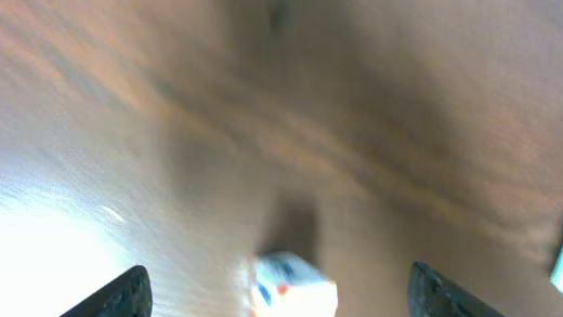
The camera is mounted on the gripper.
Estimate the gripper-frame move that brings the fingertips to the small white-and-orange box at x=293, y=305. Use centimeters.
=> right: 0.9 cm, down: 5.1 cm and forward: 4.6 cm
